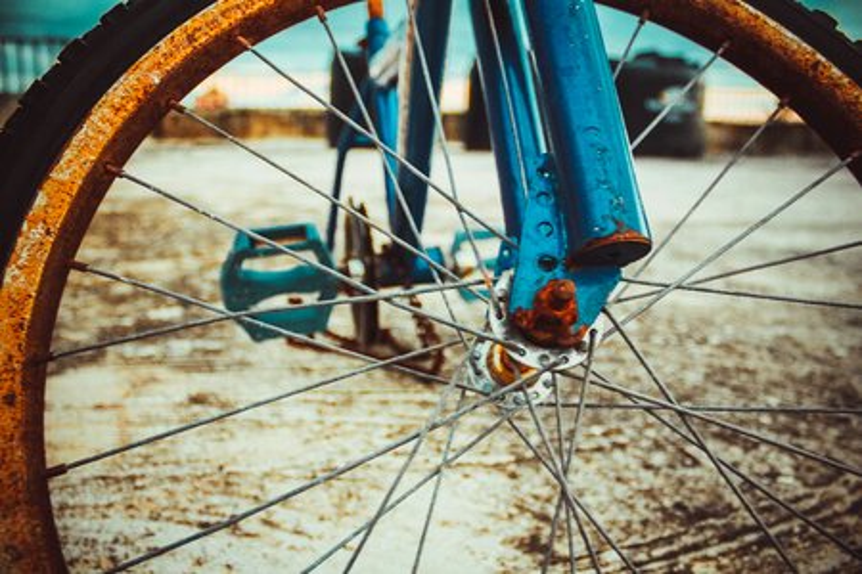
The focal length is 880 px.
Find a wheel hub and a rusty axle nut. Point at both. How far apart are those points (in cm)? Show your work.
Wheel hub: at (527, 353), depth ≈ 38.6 cm
Rusty axle nut: at (550, 316), depth ≈ 37.3 cm
Offset in the image plane ≈ 1.8 cm
Depth offset = 38.6 − 37.3 = 1.3 cm
Distance = √(offset in the image plane² + depth offset²) = √(1.8² + 1.3²) = 2.2 cm
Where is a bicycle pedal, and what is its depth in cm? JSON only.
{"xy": [276, 280], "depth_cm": 69.6}
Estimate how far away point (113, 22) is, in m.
0.358
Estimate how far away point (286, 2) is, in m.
0.378
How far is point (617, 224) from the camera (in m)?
0.357
